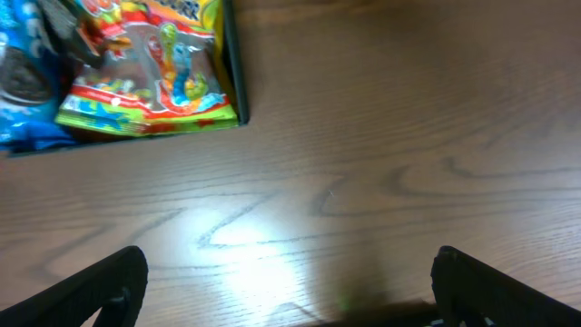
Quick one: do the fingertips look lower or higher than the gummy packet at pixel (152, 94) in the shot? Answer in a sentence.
The fingertips are lower in the shot.
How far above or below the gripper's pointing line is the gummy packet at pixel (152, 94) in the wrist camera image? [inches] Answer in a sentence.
Seen from the wrist camera, the gummy packet at pixel (152, 94) sits off the gripper axis vertically, at 0.9 in up.
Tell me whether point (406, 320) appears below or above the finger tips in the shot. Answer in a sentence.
In the shot, point (406, 320) is below the finger tips.
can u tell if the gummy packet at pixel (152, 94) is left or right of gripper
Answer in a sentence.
Compared with the jaws, the gummy packet at pixel (152, 94) is off to the left.
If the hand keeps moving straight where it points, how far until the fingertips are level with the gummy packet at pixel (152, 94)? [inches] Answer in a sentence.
The forward offset of the gummy packet at pixel (152, 94) from the gripper's fingertips along the gripper's pointing direction is 6.4 in.
